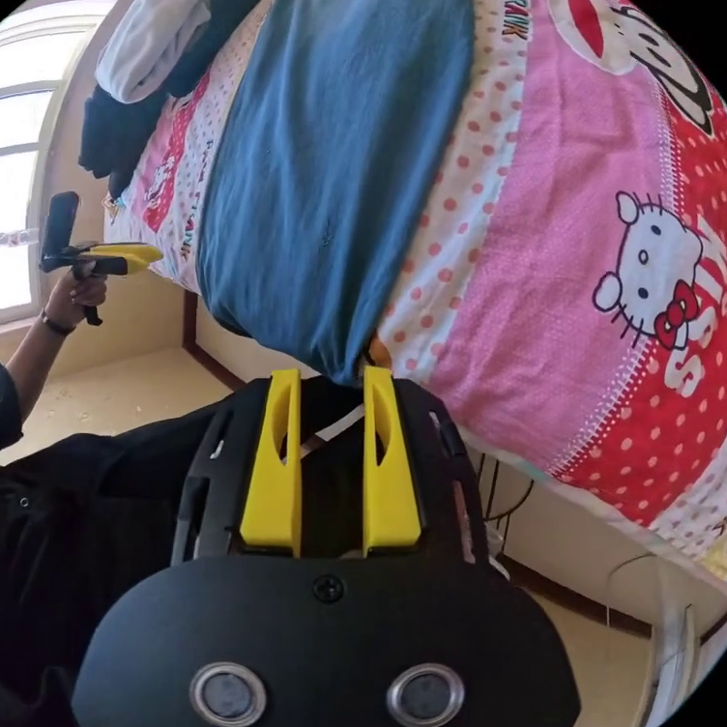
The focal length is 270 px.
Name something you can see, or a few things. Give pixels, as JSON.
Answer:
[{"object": "patterned bed cover", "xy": [637, 197]}, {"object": "blue jeans", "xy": [347, 128]}]

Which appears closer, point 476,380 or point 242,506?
point 242,506

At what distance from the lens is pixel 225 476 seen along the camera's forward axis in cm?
6.6

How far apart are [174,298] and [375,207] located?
68.59 inches

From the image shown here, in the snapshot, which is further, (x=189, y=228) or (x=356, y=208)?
(x=189, y=228)

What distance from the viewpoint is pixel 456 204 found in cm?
15.7

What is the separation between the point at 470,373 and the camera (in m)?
0.17

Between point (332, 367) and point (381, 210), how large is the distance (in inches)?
5.15

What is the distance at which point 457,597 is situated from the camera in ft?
0.14

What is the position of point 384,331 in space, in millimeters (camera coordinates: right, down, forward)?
(15, -23, 194)

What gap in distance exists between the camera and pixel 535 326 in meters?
0.15

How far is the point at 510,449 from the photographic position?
17.8cm

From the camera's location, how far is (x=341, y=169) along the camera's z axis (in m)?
0.18

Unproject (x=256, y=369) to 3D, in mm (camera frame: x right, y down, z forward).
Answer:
(-553, 29, 1330)

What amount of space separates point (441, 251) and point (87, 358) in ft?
5.79

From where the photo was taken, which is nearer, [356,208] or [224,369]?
[356,208]

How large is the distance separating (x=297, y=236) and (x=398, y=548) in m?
0.23

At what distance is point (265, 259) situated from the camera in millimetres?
233
